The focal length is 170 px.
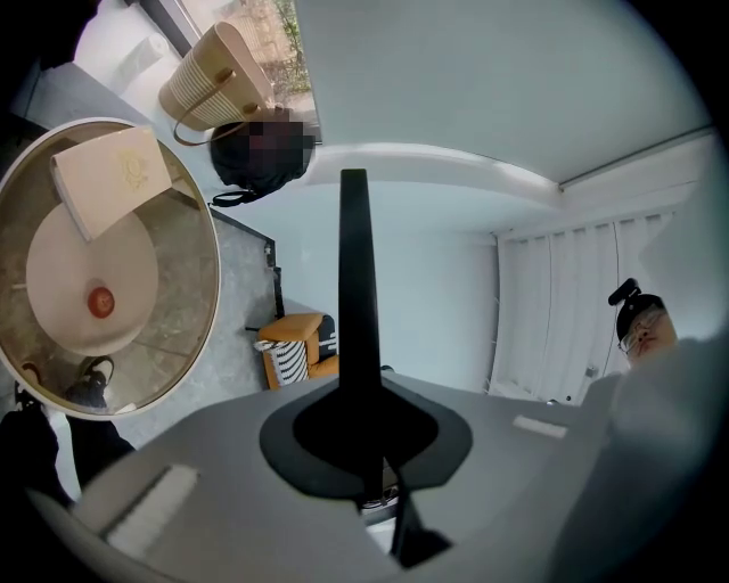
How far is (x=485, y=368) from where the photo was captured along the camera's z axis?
183.7 cm

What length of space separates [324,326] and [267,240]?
103.2 cm

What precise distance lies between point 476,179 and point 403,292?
3.907 ft

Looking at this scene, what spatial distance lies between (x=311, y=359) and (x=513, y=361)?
93.83 inches

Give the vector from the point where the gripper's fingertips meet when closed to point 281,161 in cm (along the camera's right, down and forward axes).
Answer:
(-27.1, -46.6, 33.5)

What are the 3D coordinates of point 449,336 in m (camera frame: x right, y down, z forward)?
(0.963, 0.533, 1.779)

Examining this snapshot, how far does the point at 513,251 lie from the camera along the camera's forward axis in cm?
165.9

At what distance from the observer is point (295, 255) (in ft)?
5.502

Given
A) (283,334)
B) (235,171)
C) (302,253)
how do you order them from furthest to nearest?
(302,253)
(283,334)
(235,171)

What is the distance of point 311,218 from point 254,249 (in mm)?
670

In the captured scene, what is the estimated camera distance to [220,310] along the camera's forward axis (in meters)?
0.915

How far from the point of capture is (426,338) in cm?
176.9

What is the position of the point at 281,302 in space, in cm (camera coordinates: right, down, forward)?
(-86.9, 13.9, 171.5)

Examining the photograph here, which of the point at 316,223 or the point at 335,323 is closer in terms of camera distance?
the point at 316,223

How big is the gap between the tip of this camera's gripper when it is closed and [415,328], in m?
1.772

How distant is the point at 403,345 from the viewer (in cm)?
176.7

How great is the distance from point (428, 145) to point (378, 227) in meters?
0.822

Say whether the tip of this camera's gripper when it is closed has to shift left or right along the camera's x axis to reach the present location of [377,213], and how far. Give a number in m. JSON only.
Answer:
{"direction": "right", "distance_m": 0.088}

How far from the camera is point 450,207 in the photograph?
1031 millimetres

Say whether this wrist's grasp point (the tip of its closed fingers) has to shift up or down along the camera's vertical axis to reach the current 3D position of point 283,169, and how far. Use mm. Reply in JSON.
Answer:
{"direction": "up", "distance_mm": 445}

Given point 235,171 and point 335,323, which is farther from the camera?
point 335,323

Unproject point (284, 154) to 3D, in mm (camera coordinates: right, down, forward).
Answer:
(-257, -438, 440)

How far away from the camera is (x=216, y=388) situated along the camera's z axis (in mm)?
750

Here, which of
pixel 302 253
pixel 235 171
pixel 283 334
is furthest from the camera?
pixel 302 253

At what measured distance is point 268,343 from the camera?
3.452 ft

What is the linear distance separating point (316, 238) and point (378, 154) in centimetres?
110.7

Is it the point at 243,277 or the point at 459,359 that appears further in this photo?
the point at 459,359
